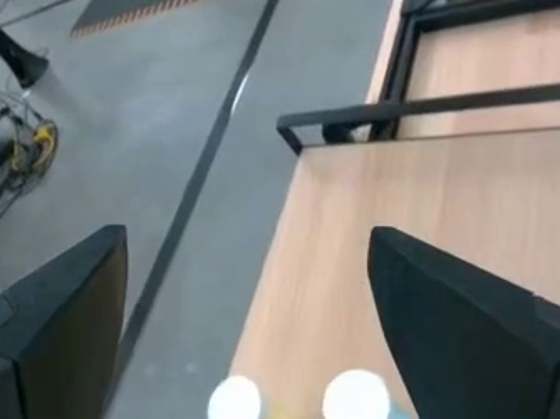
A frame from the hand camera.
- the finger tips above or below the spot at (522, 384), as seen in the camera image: above
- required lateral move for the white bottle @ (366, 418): right
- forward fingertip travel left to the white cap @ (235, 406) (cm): 8.4
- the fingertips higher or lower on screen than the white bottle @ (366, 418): higher
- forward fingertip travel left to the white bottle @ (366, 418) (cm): 5.8
